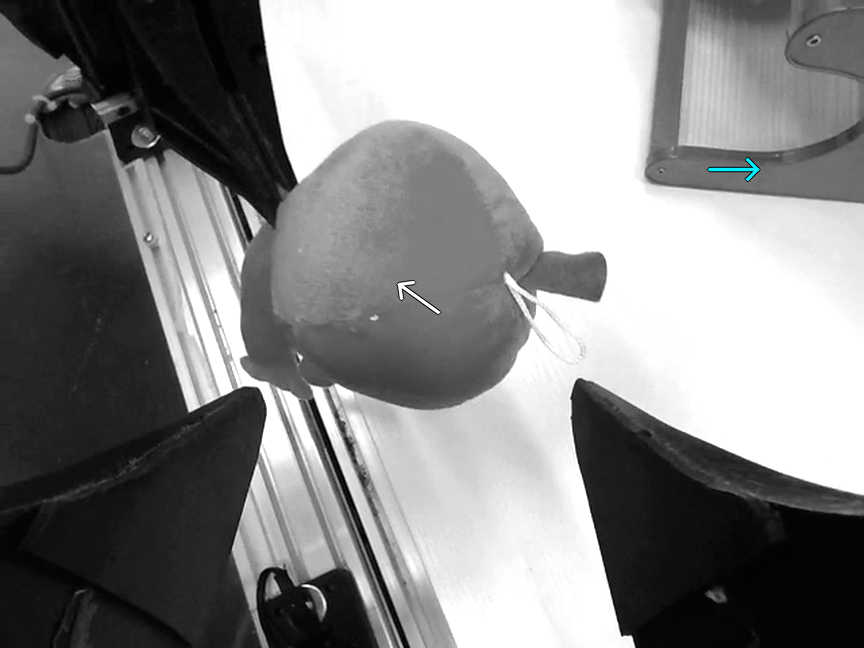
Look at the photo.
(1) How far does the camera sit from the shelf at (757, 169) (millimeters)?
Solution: 376
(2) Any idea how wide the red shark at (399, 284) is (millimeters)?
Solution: 108
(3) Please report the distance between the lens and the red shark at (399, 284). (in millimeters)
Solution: 178
